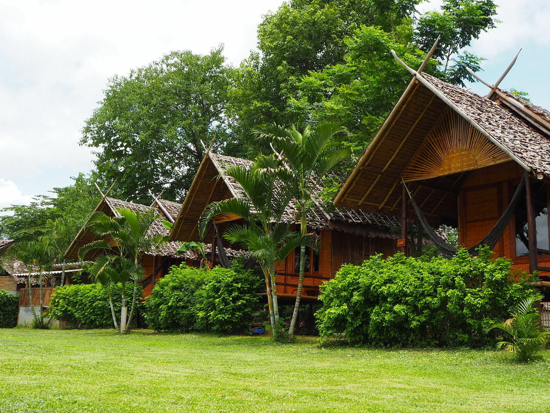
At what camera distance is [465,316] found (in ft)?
37.6

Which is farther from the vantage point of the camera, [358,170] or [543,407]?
[358,170]

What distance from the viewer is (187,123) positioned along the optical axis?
1326 inches

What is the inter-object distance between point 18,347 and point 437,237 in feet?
27.8

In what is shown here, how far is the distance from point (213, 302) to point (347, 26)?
16.9 meters

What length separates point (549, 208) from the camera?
14.0 metres

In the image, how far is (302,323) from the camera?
19.5 metres

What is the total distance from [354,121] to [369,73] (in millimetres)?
1680

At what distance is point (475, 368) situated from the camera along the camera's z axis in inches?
352

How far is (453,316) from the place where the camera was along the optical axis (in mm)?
11867

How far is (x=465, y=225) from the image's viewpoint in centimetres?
1553

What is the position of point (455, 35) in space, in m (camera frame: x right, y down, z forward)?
(6.60, -6.25, 22.88)

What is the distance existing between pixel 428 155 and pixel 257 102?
15.4m

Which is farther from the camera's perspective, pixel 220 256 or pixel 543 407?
pixel 220 256

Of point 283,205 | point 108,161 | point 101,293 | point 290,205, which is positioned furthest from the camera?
point 108,161

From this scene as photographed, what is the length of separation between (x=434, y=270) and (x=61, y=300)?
54.2 feet

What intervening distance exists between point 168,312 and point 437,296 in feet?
31.2

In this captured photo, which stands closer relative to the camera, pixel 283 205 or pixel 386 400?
pixel 386 400

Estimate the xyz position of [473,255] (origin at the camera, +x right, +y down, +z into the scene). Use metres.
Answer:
(4.24, 1.04, 13.29)

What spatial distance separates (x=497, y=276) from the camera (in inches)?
433

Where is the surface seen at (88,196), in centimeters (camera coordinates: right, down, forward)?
(-1099, -60, 3701)

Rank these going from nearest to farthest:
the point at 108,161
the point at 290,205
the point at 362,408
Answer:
the point at 362,408
the point at 290,205
the point at 108,161

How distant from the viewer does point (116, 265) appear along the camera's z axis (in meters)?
18.7
